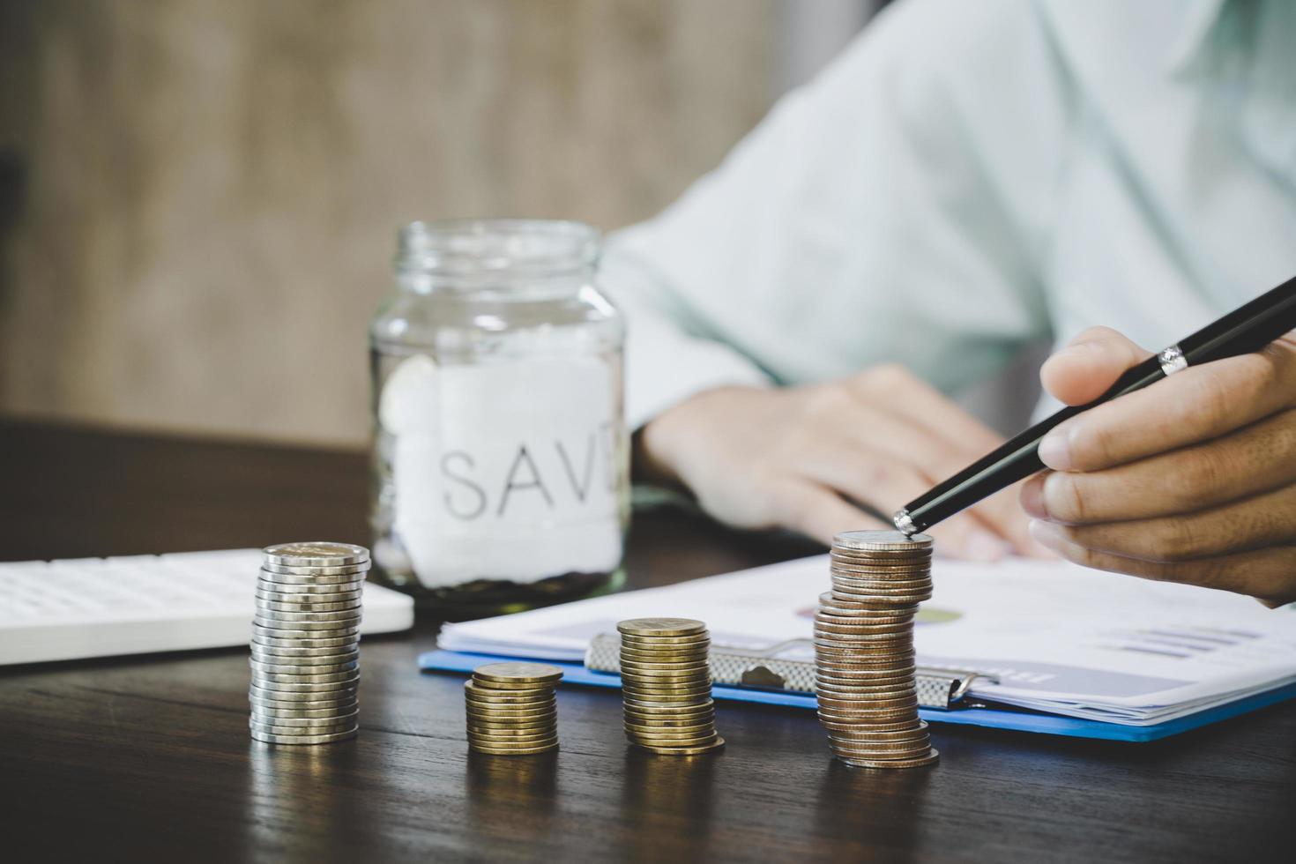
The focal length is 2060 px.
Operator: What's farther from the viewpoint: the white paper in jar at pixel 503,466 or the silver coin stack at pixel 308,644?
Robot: The white paper in jar
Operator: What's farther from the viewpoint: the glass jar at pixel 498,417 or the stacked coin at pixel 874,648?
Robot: The glass jar
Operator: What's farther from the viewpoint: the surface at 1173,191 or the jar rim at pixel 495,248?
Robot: The surface at 1173,191
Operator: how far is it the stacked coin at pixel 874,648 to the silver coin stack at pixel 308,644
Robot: 13.2 centimeters
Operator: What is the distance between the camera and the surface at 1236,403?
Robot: 48.5 centimeters
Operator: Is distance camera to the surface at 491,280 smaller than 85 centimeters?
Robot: Yes
